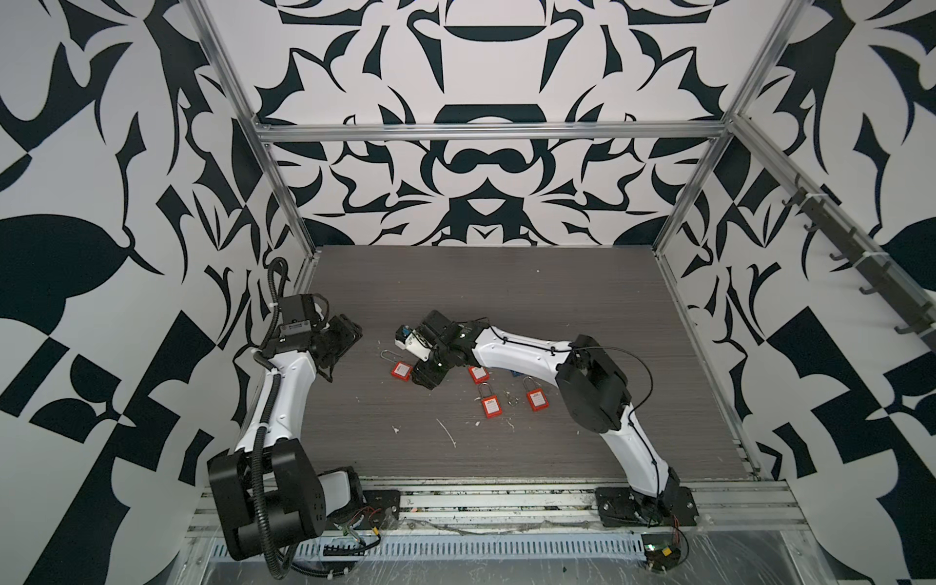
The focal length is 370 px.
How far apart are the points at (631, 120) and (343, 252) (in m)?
0.952
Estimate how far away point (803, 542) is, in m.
0.722
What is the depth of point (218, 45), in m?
0.803
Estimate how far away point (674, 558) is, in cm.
71.1
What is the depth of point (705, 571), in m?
0.689
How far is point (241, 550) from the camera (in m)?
0.406
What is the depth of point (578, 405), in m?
0.551
